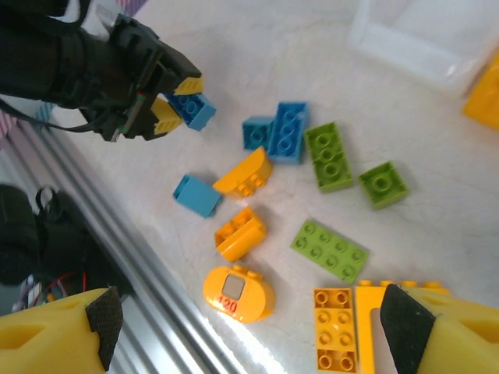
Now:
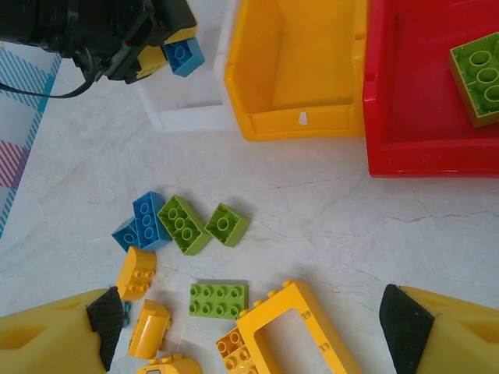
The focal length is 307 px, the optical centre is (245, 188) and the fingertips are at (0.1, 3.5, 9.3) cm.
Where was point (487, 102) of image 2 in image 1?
out of view
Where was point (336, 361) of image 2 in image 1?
out of view
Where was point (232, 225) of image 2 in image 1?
[395, 192]
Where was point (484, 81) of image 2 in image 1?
out of view
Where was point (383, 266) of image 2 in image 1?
out of view
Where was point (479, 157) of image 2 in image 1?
out of view
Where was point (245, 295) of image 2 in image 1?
[363, 263]
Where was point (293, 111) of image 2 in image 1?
out of view
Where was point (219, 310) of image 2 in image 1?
[330, 262]
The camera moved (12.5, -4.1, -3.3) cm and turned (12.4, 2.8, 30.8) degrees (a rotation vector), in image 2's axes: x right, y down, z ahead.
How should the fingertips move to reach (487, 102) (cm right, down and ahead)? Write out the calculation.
Same point in image 1: out of view, so can't triangulate
Depth by eye ≈ 21.9 cm
Right of the camera ≈ 17.5 cm
Down from the camera ≈ -6.2 cm
Offset = (right, down, depth) − fingertips = (17.5, -6.2, 21.9) − (0.1, 3.5, 9.3) = (17.4, -9.7, 12.6) cm
Between the fingers? no
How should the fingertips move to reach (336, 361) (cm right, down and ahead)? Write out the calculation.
Same point in image 1: out of view, so can't triangulate
Depth by eye ≈ 21.4 cm
Right of the camera ≈ 6.4 cm
Down from the camera ≈ 12.3 cm
Offset = (right, down, depth) − fingertips = (6.4, 12.3, 21.4) − (0.1, 3.5, 9.3) = (6.3, 8.8, 12.1) cm
Between the fingers? no
